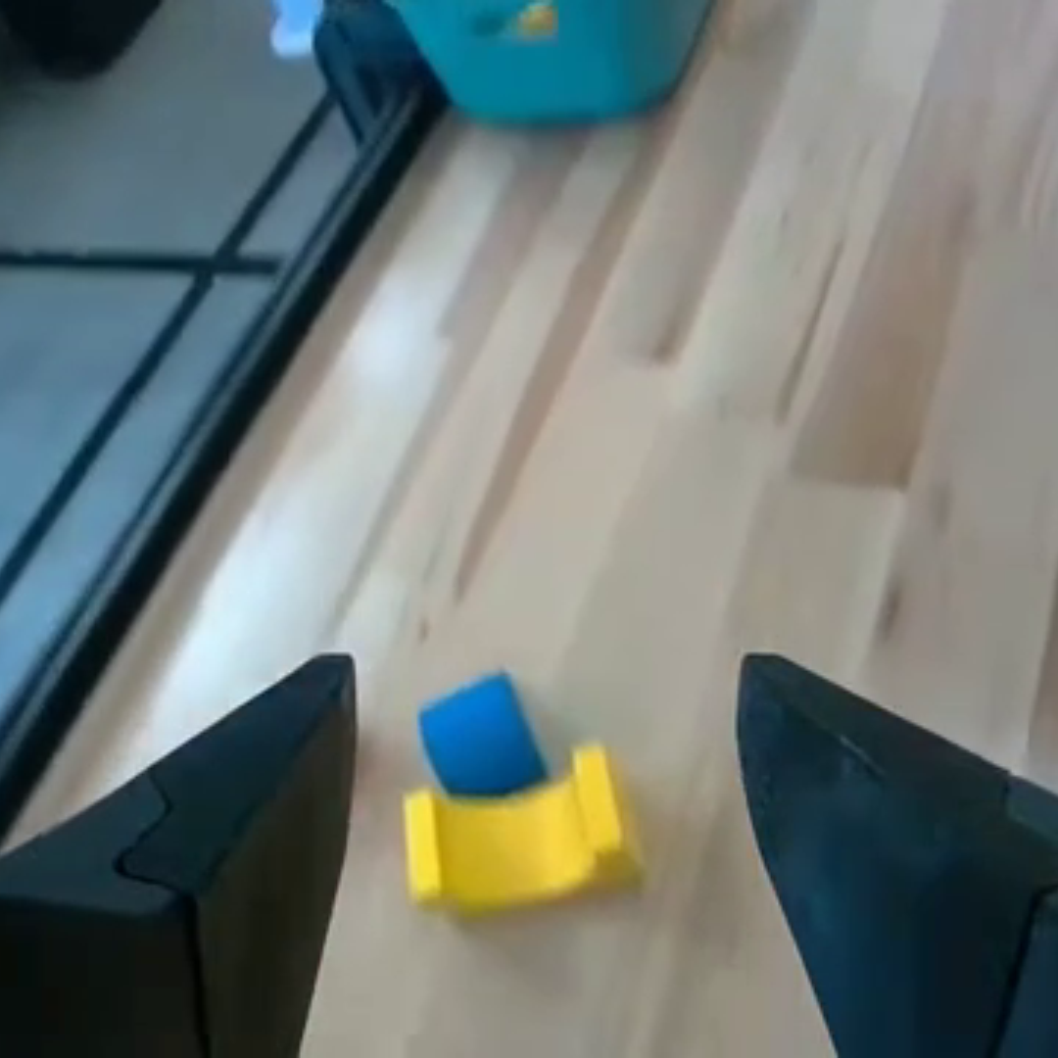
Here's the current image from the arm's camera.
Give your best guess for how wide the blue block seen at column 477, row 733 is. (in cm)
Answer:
3.3
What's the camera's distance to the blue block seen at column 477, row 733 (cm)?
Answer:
28.8
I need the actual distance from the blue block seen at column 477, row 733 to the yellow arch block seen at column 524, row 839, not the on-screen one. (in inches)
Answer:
1.3
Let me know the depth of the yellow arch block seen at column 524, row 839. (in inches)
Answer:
10.8
